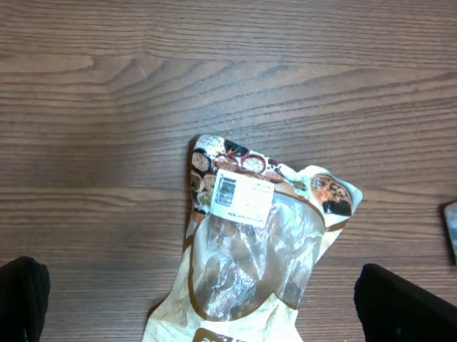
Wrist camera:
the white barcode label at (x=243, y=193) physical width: 0.05 meters
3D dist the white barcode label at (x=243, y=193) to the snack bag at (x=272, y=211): 0.03 meters
